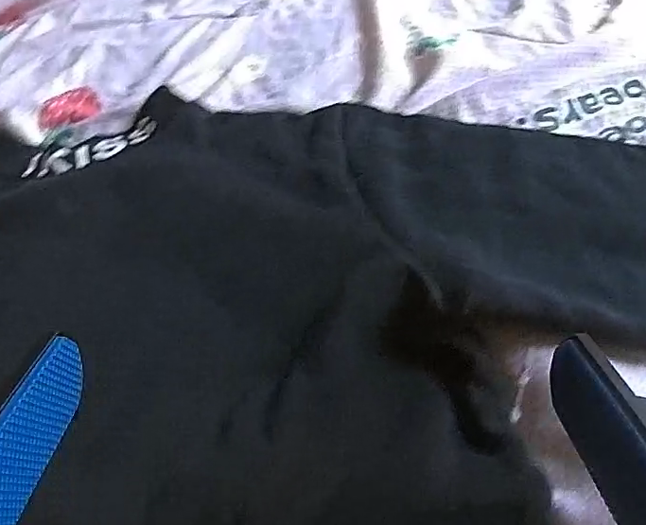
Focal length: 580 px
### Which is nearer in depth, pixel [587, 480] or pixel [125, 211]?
Pixel [587, 480] is nearer the lens.

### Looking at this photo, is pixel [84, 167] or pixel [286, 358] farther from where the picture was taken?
Pixel [84, 167].

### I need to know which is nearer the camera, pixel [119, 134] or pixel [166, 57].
It looks like pixel [119, 134] is nearer.

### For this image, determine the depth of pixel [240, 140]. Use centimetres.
Its depth is about 34.3 centimeters.

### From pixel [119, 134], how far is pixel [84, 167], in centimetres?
I'd say 4.3 centimeters.

